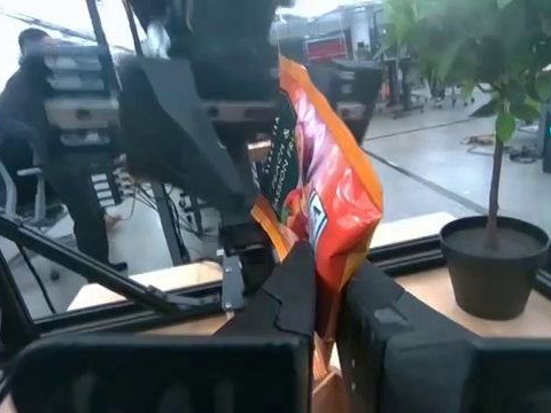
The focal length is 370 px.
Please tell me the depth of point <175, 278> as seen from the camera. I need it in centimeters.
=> About 69.3 cm.
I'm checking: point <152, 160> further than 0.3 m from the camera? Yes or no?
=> No.
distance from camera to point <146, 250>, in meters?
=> About 2.302 m.
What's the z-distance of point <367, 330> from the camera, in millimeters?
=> About 67 mm.
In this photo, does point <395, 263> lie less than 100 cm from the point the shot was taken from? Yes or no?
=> Yes.
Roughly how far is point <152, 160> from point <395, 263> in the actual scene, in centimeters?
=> About 50.1 cm.
